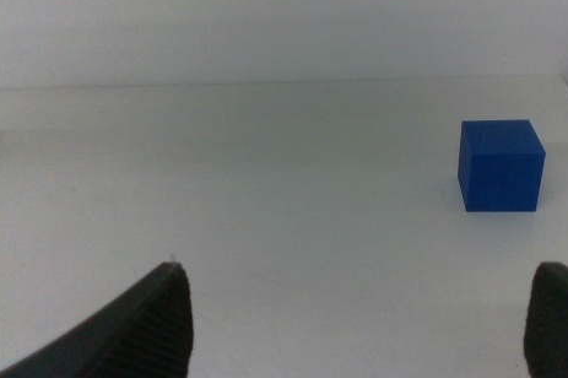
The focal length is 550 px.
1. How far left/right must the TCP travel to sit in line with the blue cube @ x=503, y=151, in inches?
4.5 in to the right
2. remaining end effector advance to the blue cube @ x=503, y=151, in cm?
roughly 26.5 cm
